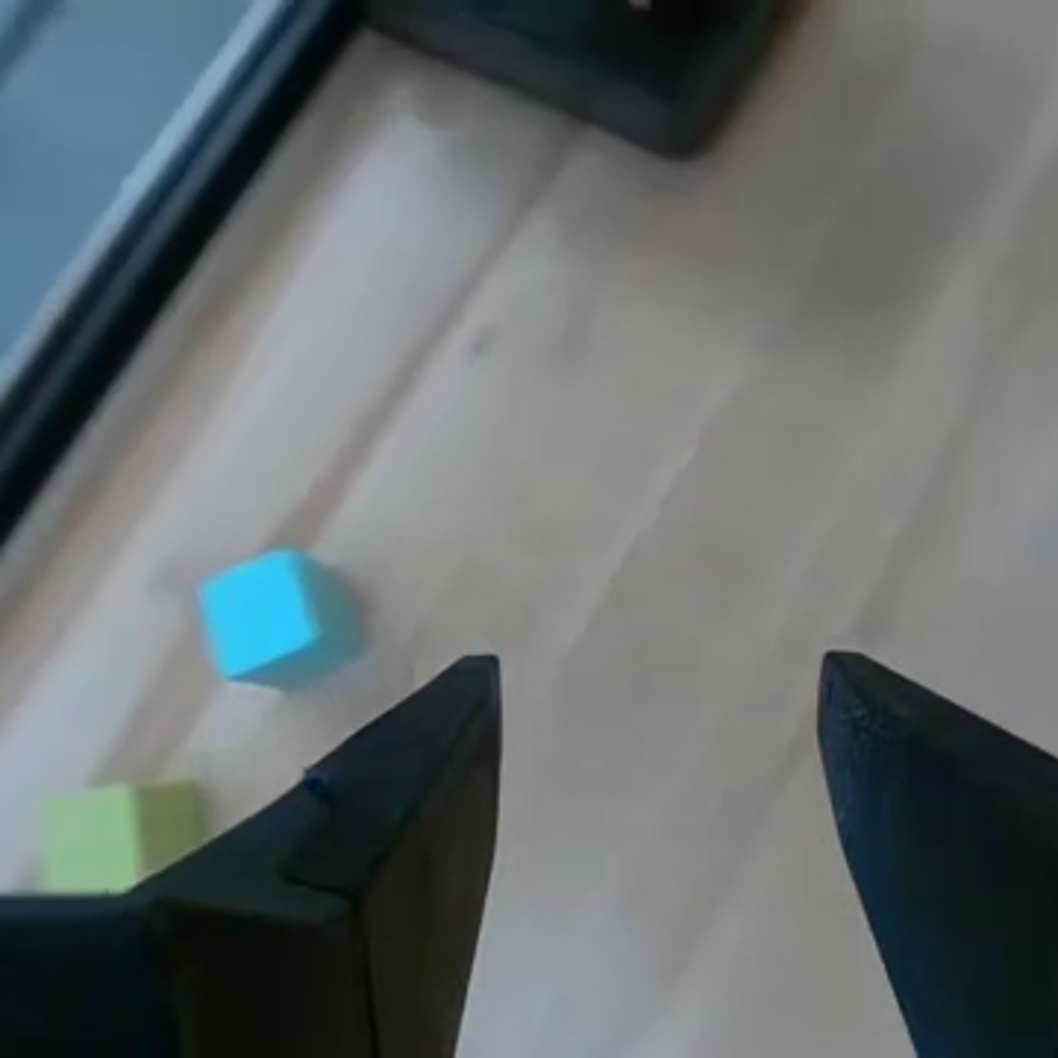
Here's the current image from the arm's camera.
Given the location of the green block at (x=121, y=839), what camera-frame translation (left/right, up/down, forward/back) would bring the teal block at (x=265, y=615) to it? left by 3.7 centimeters; down by 5.9 centimeters; back by 0.7 centimeters
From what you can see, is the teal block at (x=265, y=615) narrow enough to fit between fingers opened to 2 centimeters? no
